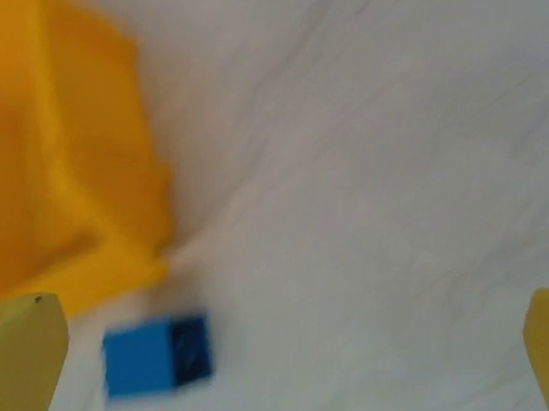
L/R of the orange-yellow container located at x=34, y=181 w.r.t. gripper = left
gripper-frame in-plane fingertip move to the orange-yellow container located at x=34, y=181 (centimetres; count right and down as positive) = (-16.8, 9.7)
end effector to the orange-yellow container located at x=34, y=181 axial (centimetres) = 20.4
